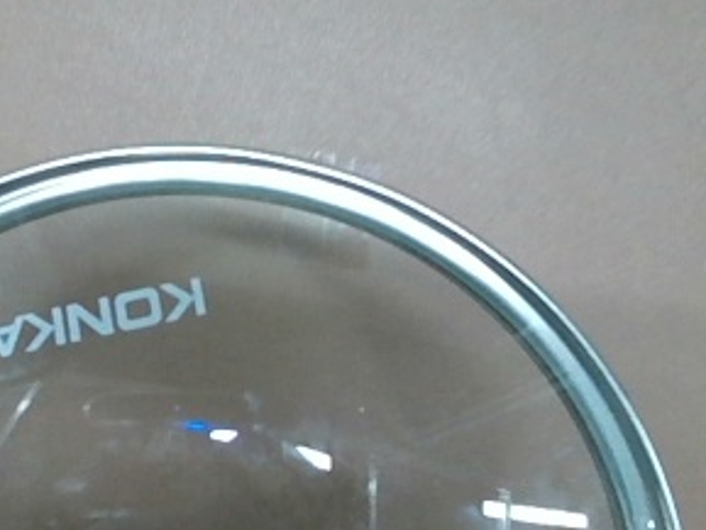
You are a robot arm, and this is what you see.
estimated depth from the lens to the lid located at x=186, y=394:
19.2cm
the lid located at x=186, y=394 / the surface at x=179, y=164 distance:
5.0cm
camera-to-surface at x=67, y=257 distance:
17.0cm
